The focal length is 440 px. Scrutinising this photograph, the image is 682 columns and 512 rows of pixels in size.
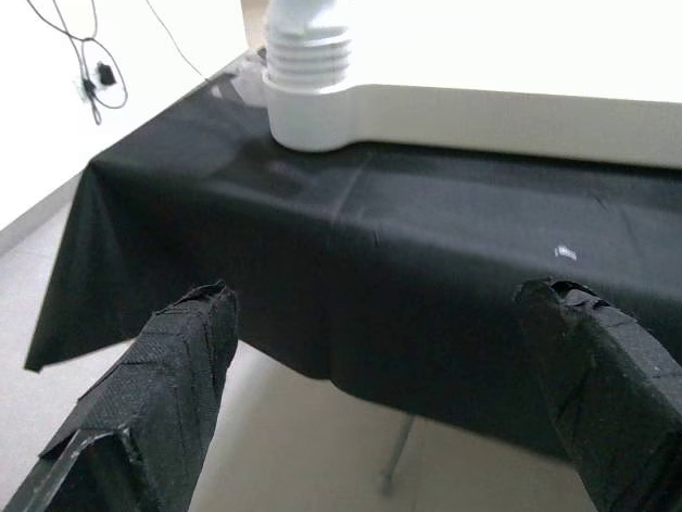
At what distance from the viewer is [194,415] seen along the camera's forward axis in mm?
76

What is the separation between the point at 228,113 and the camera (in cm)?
29.6

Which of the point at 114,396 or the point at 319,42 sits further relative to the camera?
the point at 319,42

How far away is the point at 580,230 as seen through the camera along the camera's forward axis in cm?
19.6

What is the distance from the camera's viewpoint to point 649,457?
0.064 metres

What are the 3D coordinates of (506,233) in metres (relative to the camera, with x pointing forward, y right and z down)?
(0.195, 0.074, -0.010)

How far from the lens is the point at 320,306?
226mm

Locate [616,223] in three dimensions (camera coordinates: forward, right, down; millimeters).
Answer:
(199, 126, -15)

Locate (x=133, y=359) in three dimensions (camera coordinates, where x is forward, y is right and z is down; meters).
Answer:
(0.070, -0.033, 0.016)

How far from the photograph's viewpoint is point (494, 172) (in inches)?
9.06

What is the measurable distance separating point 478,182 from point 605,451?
0.169m

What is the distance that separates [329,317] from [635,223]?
0.150m

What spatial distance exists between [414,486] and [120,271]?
729 millimetres

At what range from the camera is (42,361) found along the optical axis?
0.847 ft

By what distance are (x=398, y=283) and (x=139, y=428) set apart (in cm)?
14.5

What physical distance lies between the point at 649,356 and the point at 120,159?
0.262 m

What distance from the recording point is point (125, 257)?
0.267 metres

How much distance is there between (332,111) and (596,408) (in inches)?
7.19

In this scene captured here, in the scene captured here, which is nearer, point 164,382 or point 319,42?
point 164,382

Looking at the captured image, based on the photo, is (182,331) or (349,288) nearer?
(182,331)

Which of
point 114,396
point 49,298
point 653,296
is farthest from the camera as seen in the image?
point 49,298

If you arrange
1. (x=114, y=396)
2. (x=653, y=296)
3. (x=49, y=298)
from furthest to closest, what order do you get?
(x=49, y=298), (x=653, y=296), (x=114, y=396)

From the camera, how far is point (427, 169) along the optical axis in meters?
0.234
